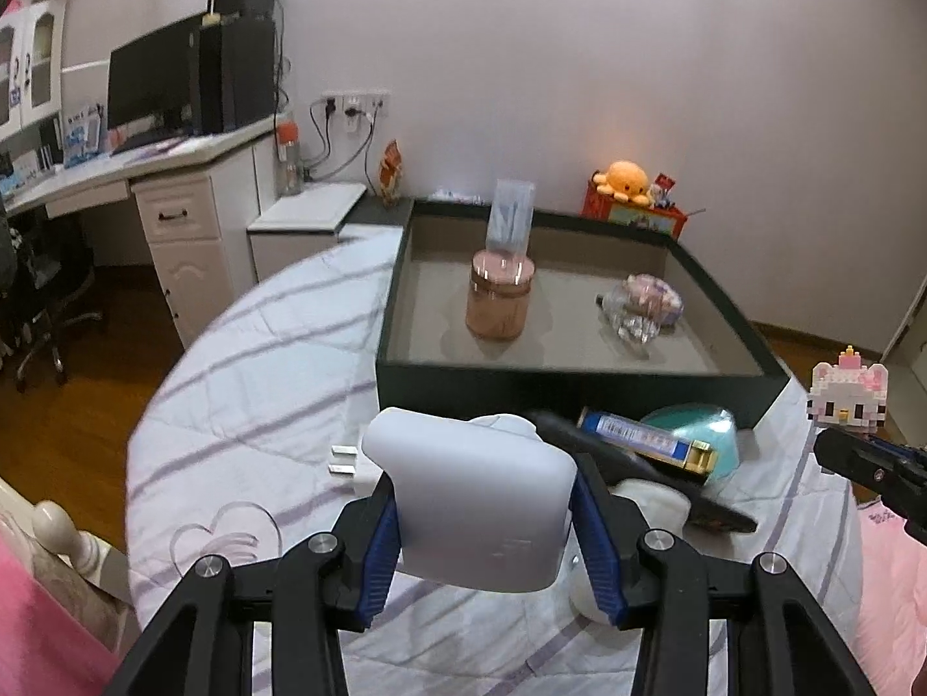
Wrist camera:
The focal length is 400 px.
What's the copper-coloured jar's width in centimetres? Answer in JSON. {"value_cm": 4.3}
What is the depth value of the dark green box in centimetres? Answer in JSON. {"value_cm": 21.6}
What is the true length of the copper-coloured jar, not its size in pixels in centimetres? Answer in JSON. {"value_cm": 6.4}
